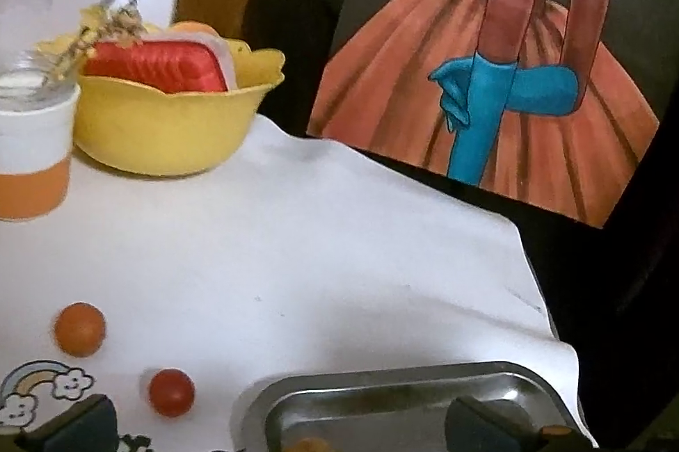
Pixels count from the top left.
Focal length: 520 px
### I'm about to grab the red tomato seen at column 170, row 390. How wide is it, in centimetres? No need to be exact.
I'd say 2 cm.

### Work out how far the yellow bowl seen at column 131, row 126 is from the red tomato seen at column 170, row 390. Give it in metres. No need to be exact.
Looks like 0.22 m.

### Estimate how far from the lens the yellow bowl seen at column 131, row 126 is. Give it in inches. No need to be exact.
15 in or so.

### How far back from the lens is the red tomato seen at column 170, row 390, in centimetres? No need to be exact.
It's about 25 cm away.

